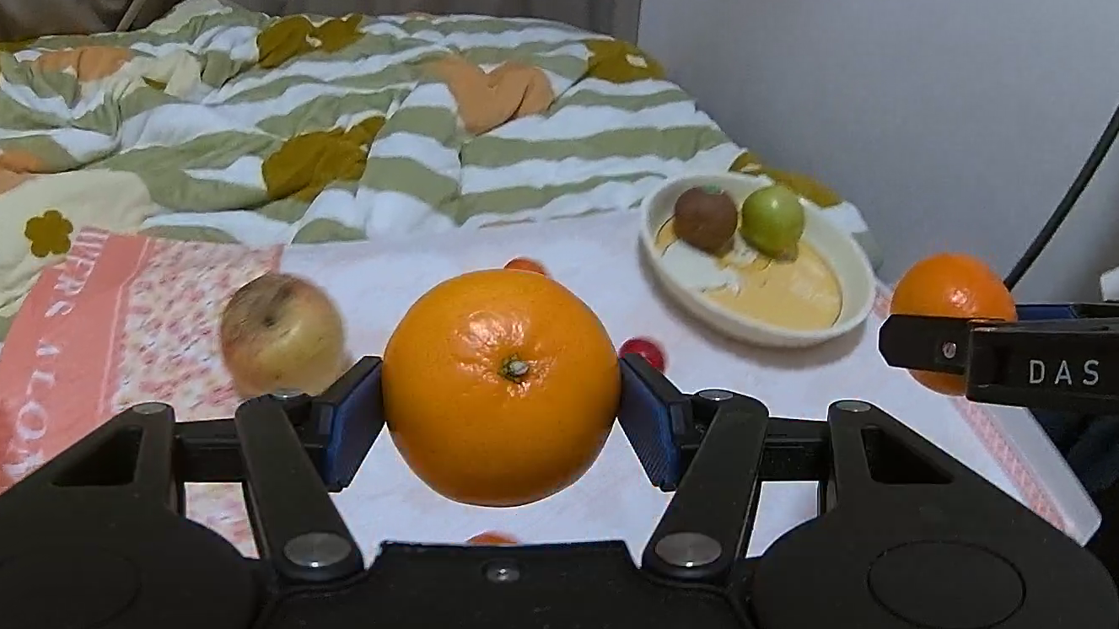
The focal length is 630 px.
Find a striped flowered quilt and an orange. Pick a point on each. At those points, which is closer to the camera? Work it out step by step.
Striped flowered quilt: pixel (219, 120), depth ≈ 85.8 cm
Orange: pixel (501, 378), depth ≈ 12.3 cm
Compare the depths: 12.3 < 85.8
Closer: orange
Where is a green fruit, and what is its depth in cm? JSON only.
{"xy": [772, 211], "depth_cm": 47.8}
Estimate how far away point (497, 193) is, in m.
0.867
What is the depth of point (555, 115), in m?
1.044
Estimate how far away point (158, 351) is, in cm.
34.5
